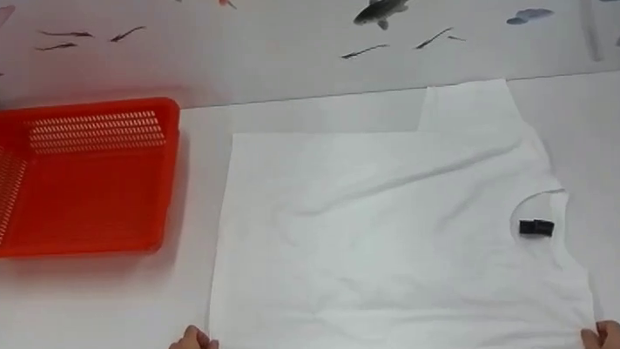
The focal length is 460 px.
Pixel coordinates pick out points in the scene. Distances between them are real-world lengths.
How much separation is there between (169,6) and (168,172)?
0.849 ft

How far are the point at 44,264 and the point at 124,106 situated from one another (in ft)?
0.962

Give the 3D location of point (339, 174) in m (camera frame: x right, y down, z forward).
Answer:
(0.048, 0.000, 0.766)

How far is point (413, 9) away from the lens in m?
0.715

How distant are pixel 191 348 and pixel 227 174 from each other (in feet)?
0.987

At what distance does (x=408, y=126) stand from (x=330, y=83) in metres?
0.153

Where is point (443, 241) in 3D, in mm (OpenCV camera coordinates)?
(196, 99, 695)

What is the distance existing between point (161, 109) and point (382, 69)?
0.382m

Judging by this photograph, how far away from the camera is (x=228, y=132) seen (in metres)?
0.840

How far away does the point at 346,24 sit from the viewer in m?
0.729

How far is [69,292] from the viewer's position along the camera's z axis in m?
0.713

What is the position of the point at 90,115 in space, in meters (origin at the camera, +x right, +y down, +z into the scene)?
(-0.378, -0.102, 0.777)

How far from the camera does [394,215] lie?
722mm

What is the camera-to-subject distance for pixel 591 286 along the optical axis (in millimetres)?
651

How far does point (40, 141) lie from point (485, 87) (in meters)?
0.812

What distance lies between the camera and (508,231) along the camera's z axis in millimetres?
698

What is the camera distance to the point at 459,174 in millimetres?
750

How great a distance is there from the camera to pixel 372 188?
2.444 ft
